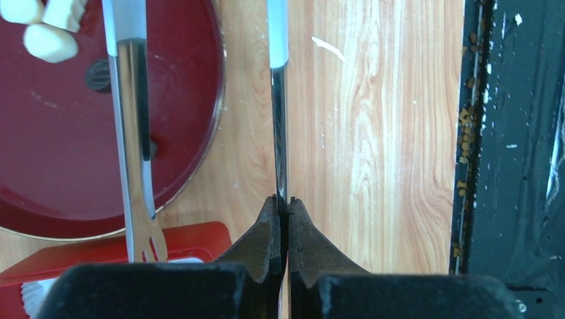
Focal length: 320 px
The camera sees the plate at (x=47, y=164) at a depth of 11 inches.
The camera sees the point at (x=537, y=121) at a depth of 10 inches.
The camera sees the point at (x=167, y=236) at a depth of 11 inches.
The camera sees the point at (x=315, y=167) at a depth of 11 inches.
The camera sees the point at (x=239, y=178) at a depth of 11 inches.
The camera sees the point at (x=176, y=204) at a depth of 12 inches.
